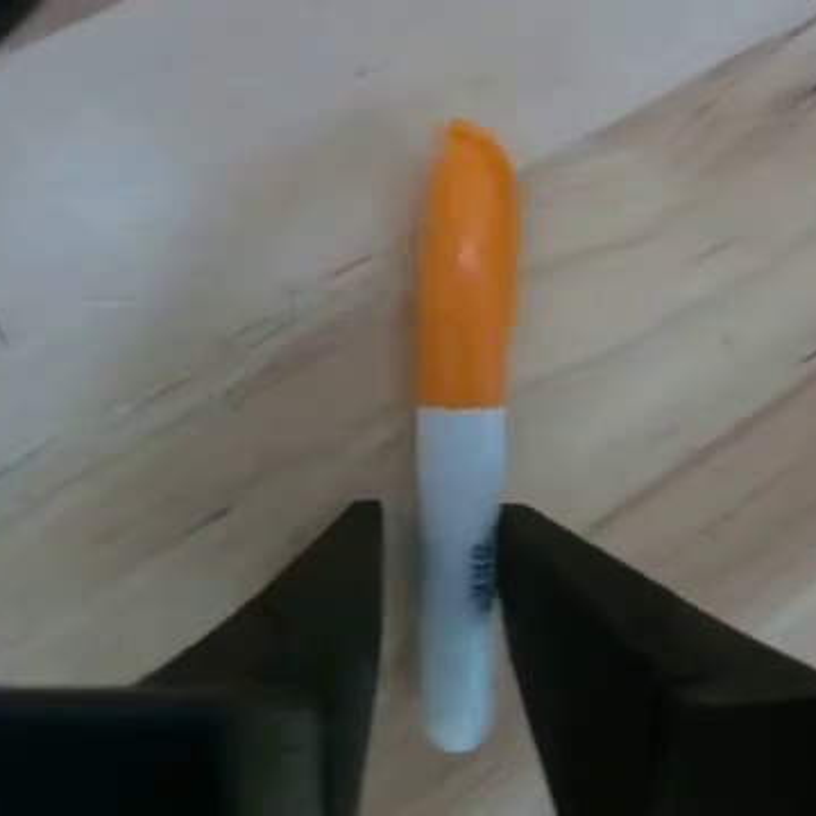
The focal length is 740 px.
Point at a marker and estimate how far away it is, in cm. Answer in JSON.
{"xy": [456, 431], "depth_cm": 8.3}
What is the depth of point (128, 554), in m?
0.079
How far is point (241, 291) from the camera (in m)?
0.078
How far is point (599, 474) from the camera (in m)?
0.089
